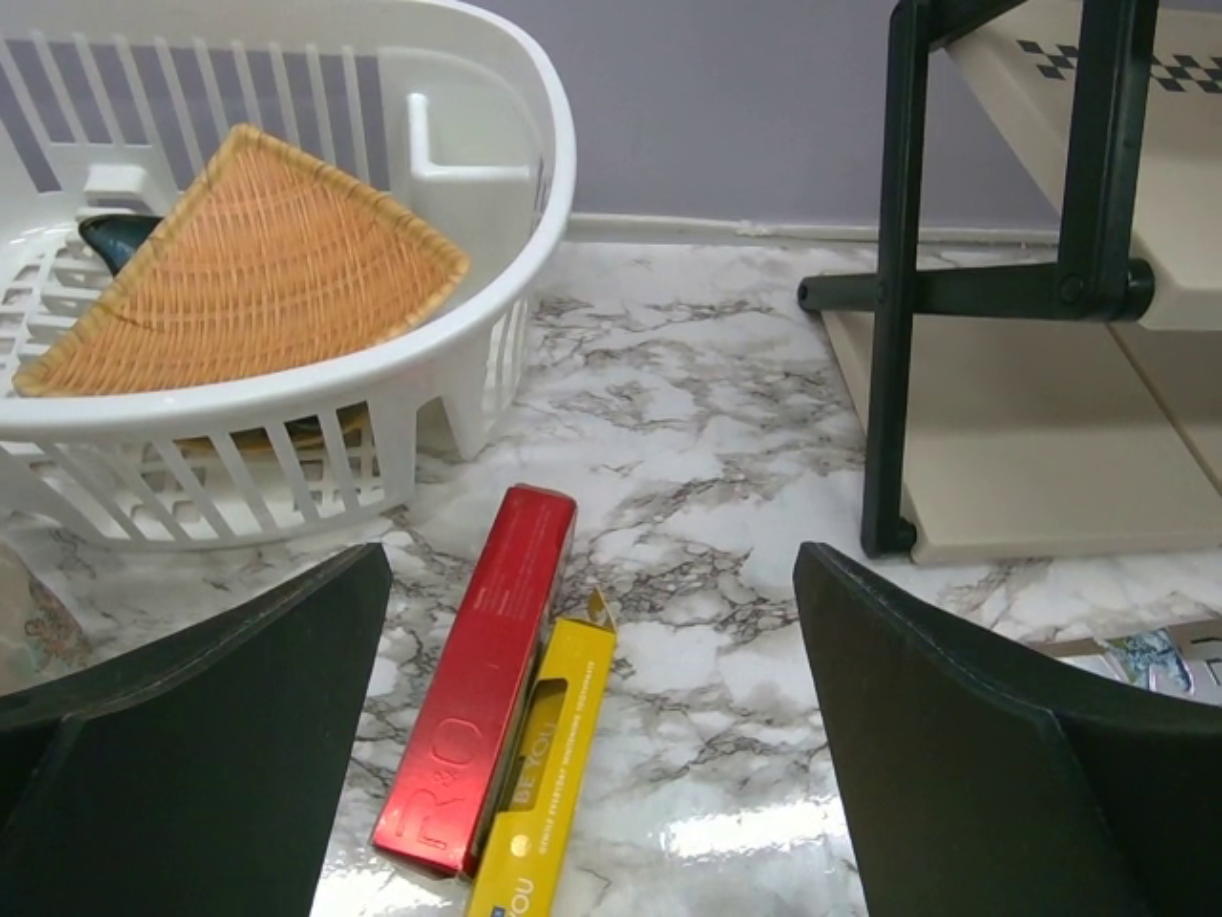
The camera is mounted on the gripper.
the red carton at (434, 816) len (cm):
19
the red carton at (434, 816) est. width (cm):
4
closest between the white basket at (434, 100) and the red carton at (434, 816):
red carton
